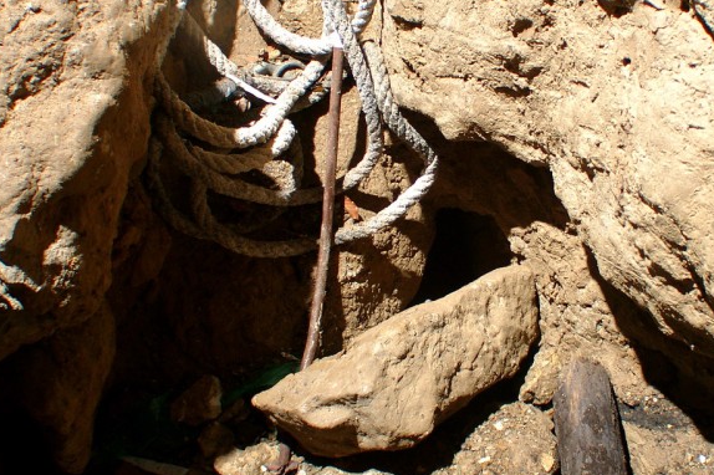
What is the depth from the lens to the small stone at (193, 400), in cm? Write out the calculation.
Edges: (170, 405), (222, 404)
Real size across the line of sight ≈ 4.6 cm
Size in pixels = √((222 − 170)² + (405 − 404)²) = 52 px
Focal length ≈ 950 px
Depth = focal length × real size / size in pixels = 950 × 4.6 / 52 = 84.0 cm
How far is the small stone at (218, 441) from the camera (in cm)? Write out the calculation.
Edges: (199, 450), (232, 432)
Real size across the line of sight ≈ 3.3 cm
Size in pixels = √((232 − 199)² + (450 − 432)²) = 38 px
Depth = focal length × real size / size in pixels = 950 × 3.3 / 38 = 82.5 cm
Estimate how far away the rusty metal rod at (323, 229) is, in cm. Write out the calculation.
Edges: (342, 50), (311, 364)
Real size across the line of sight ≈ 27.4 cm
Size in pixels = √((342 − 311)² + (364 − 50)²) = 316 px
Depth = focal length × real size / size in pixels = 950 × 27.4 / 316 = 82.4 cm
